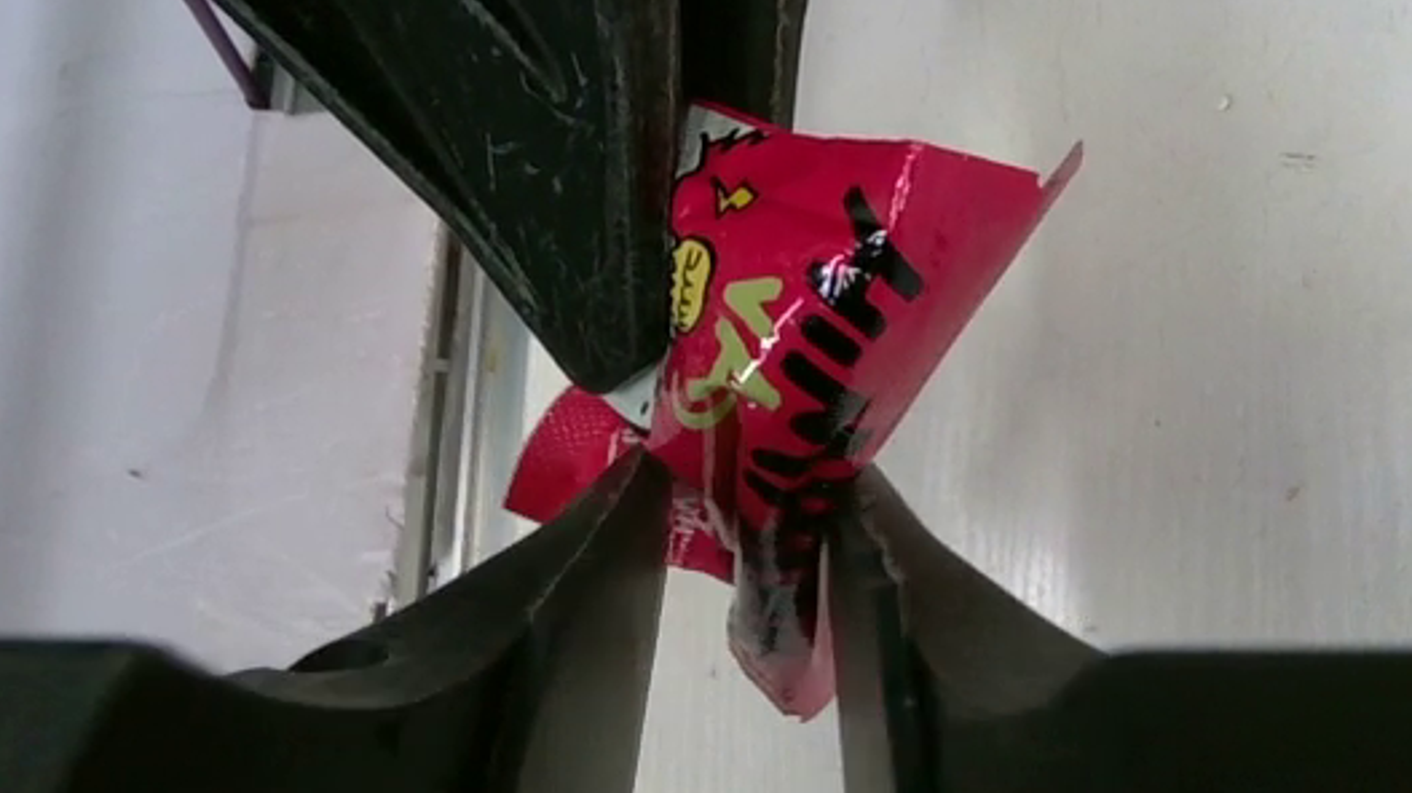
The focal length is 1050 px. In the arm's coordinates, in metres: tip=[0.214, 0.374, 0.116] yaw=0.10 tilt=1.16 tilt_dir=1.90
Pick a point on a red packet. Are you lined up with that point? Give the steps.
Red packet: pixel (834, 258)
Spot straight below the gripper: (963, 510)
Offset right in the image ≈ 0.031 m (measured in the arm's xy plane; from this camera angle, the point appears left of the landing spot)
Offset up in the image ≈ 0.017 m
Image right, in the arm's axes = (cos(yaw), sin(yaw)) = (cos(0.10), sin(0.10)) = (0.995, 0.100)
Image up, in the arm's axes = (-sin(yaw), cos(yaw)) = (-0.100, 0.995)
Move = offset right × image right + offset up × image up = 0.031 × (0.995, 0.100) + 0.017 × (-0.100, 0.995) = (0.029, 0.020) m
Target = tip + move = (0.214, 0.374) + (0.029, 0.020) = (0.243, 0.394) m
Length of the move = √(0.029² + 0.020²) = 0.035 m
Lined up (within 0.02 m)? 0.035 ≥ 0.02, so no
